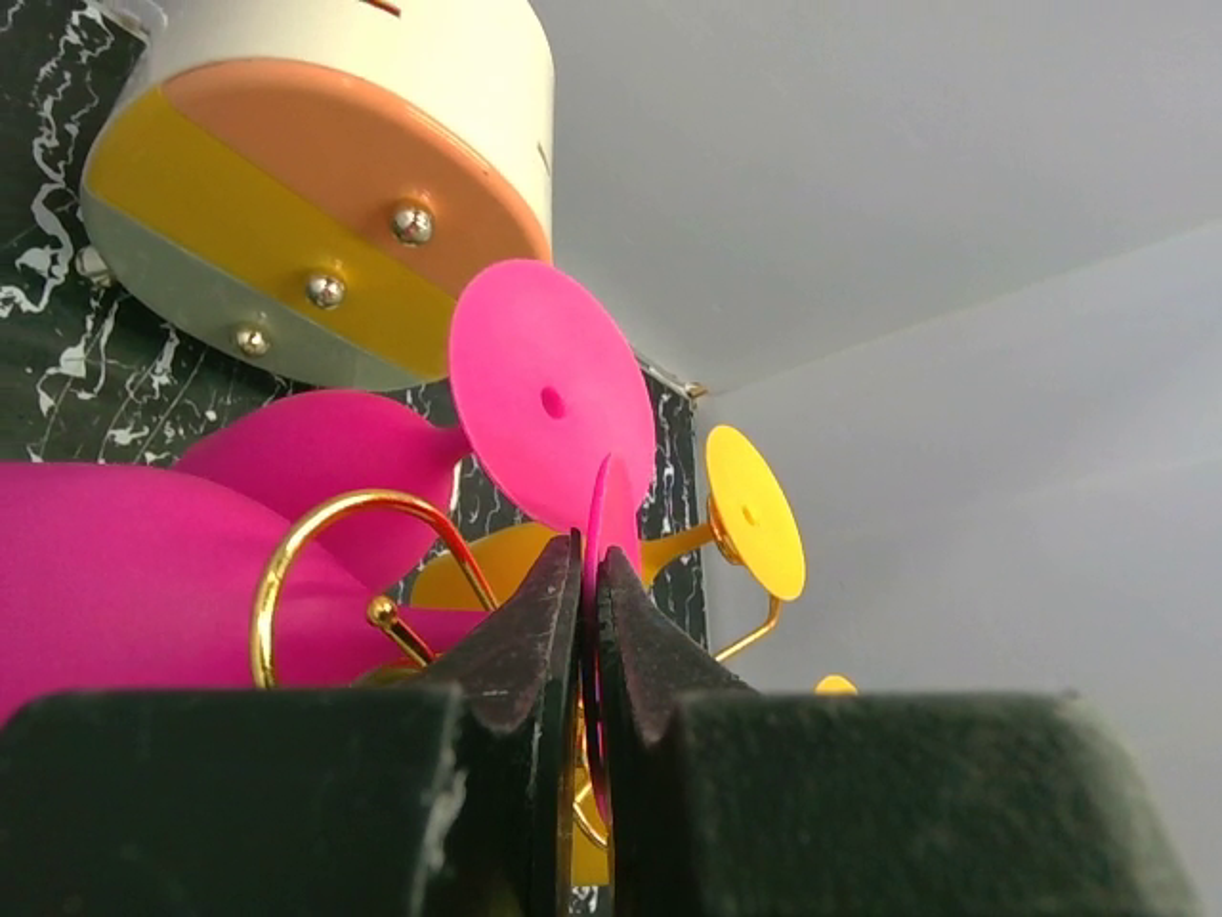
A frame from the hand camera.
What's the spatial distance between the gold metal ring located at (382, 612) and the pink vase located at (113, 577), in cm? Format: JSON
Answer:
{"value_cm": 5.4}
